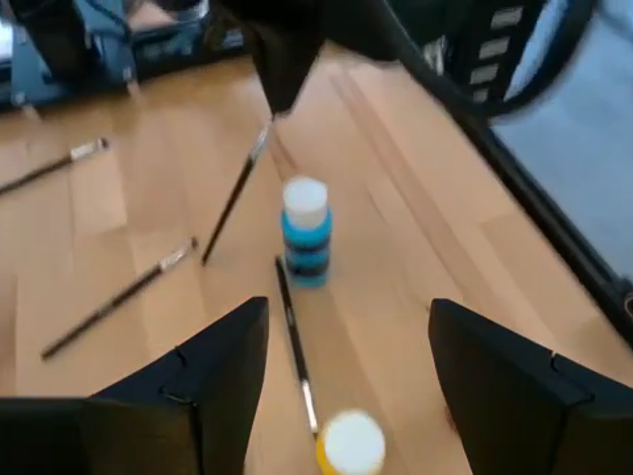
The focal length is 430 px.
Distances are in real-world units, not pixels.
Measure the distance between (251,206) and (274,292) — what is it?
8.8 cm

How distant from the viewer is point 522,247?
14.10 inches

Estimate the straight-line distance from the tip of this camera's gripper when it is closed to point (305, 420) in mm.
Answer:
202

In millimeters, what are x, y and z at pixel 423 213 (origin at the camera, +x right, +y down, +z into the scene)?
(94, -21, 376)

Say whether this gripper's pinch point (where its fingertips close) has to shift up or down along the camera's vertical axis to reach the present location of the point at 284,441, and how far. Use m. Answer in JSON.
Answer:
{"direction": "down", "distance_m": 0.113}

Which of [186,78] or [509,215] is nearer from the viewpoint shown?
[509,215]

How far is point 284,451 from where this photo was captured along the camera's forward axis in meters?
0.273

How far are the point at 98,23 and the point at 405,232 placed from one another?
1.281 ft

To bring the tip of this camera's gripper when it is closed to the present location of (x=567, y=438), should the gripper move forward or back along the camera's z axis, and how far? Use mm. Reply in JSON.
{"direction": "back", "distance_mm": 52}

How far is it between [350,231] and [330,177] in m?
0.062

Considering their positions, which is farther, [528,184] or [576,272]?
[528,184]

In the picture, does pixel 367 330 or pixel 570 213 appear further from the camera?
pixel 570 213

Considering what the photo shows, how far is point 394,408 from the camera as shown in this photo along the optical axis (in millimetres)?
288

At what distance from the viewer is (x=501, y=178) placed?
16.00 inches

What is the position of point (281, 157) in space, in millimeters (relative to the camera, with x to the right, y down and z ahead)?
(-34, -76, 411)

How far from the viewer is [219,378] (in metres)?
0.067

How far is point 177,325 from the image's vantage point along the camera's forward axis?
0.319 metres

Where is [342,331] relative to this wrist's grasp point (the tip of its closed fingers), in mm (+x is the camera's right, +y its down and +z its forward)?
(11, 50, 207)

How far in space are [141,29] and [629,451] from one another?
566 mm

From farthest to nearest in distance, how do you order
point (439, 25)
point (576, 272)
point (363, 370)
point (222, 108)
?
1. point (222, 108)
2. point (576, 272)
3. point (363, 370)
4. point (439, 25)

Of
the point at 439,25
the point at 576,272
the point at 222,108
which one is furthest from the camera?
the point at 222,108

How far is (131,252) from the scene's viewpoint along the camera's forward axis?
35.4 centimetres

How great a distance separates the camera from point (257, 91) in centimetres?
46.5

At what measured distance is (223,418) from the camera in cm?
7.0

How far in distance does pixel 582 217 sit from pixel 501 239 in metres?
1.275

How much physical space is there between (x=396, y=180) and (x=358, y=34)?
23.3 centimetres

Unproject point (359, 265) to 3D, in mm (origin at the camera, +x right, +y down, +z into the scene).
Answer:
(34, 23, 347)
